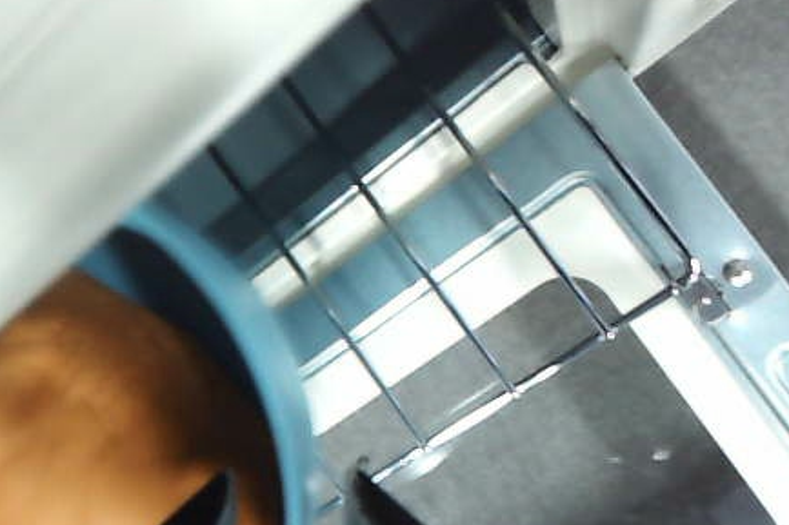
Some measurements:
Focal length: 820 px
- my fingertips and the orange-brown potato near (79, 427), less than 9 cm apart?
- Yes
